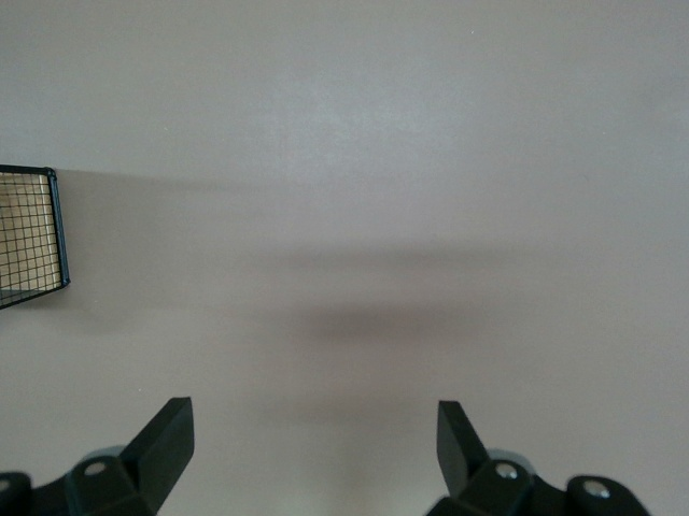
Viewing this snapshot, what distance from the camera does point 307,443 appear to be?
1.946ft

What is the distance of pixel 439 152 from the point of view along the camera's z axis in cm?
51.2

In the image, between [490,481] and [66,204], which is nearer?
[490,481]

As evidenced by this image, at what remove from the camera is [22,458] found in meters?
0.616

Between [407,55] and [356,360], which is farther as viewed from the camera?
[356,360]

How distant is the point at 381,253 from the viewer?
21.18 inches

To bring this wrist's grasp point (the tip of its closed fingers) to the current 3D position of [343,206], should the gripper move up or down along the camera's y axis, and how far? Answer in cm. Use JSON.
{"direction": "up", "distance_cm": 12.7}

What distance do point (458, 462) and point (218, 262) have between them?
0.477 m

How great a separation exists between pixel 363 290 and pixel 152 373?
32.0cm

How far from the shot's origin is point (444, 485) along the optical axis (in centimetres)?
59.8

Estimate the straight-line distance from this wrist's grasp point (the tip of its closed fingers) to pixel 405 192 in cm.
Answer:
39.6

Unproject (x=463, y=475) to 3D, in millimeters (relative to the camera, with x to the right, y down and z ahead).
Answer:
(33, 62, 118)

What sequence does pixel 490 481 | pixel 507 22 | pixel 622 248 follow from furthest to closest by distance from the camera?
pixel 622 248, pixel 507 22, pixel 490 481

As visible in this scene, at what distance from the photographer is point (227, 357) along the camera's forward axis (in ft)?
1.880

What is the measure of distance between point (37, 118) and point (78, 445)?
0.461 meters

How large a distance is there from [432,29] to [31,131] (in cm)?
51.4

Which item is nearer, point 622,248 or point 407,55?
point 407,55

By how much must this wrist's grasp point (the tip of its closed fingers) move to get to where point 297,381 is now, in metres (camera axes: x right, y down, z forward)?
(-0.058, 0.108, 0.412)

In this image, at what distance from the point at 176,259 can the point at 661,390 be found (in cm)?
67.7

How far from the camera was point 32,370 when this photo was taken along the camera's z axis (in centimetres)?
58.8

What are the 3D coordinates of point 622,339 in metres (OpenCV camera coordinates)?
(0.366, 0.106, 0.548)

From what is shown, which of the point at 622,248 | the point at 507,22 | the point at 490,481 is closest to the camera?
the point at 490,481

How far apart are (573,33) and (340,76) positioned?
0.276 metres

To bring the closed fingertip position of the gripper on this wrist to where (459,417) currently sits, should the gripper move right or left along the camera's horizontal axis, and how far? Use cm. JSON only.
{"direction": "right", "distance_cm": 4.6}

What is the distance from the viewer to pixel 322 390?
57.7 centimetres

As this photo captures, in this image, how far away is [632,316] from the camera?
1.778ft

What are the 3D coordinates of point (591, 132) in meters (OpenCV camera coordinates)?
(0.296, -0.154, 0.501)
